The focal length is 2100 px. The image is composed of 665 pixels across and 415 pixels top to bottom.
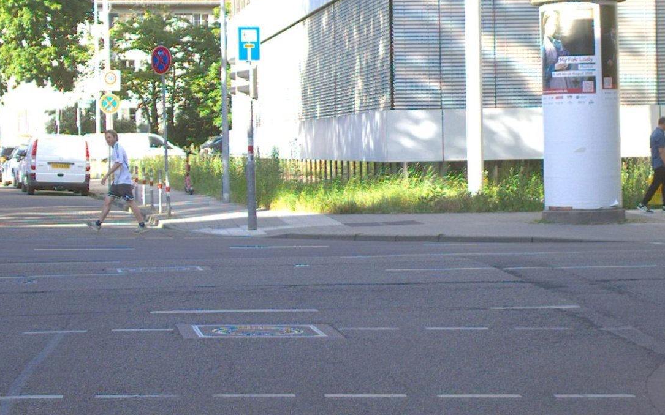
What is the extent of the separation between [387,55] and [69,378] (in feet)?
123

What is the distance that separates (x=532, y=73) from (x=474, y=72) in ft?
4.44

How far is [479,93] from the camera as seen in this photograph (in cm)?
4720

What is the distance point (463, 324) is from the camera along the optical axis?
17372mm

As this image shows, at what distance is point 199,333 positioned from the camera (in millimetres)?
16751

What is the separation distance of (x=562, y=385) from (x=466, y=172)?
34678 millimetres

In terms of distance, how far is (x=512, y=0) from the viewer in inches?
1863

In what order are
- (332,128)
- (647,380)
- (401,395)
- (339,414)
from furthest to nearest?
(332,128) → (647,380) → (401,395) → (339,414)

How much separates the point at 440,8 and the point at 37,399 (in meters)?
35.1

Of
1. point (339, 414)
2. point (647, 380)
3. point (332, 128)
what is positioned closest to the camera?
point (339, 414)

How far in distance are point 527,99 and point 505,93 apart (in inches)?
19.7

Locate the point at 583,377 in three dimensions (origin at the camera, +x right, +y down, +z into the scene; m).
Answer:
(1.66, 1.12, 13.91)

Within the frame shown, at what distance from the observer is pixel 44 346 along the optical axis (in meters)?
15.7

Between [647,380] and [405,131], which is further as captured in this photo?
[405,131]

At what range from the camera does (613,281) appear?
22328 millimetres

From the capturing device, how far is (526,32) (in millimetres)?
47306

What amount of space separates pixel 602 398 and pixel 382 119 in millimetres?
38005

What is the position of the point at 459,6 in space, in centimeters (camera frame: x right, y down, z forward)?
(286, -449, 4712)

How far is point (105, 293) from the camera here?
825 inches

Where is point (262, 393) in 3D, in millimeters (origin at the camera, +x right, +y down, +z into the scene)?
(-434, 1141, 12951)

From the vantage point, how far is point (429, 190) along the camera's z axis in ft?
137

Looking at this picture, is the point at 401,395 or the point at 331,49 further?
the point at 331,49

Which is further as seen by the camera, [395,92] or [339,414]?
[395,92]
